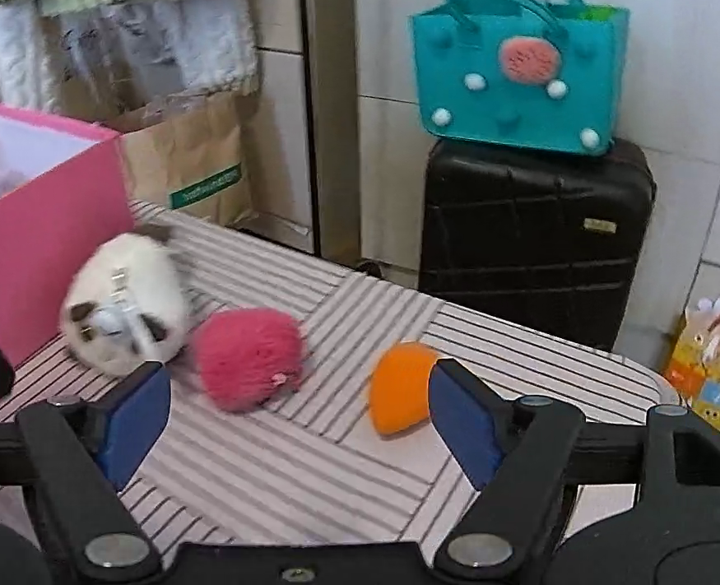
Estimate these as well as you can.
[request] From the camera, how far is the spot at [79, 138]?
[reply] 37.0 centimetres
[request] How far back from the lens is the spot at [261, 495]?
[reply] 27.6 centimetres
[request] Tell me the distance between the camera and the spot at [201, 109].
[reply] 116.1 centimetres
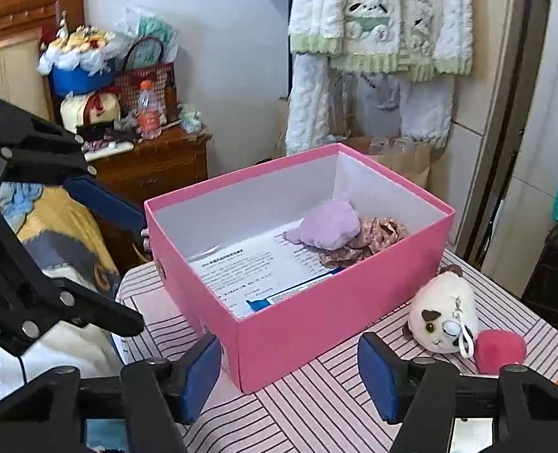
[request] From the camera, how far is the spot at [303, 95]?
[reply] 107.2 centimetres
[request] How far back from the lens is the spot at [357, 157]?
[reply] 52.7 centimetres
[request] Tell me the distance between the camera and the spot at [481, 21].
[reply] 103.8 centimetres
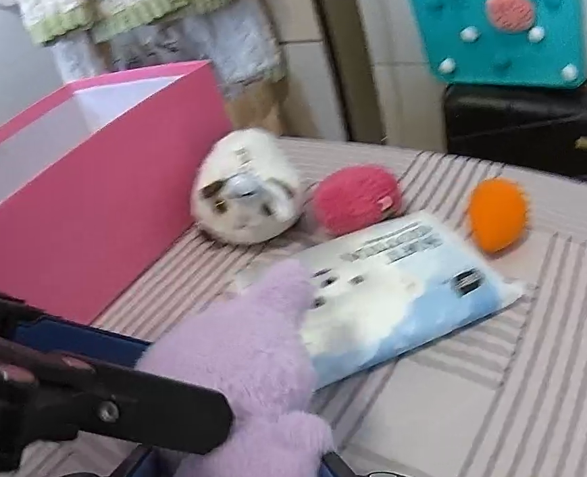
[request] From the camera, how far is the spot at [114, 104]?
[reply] 45.0 centimetres
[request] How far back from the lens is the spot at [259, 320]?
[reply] 16.5 centimetres
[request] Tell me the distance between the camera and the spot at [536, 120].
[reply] 75.7 centimetres
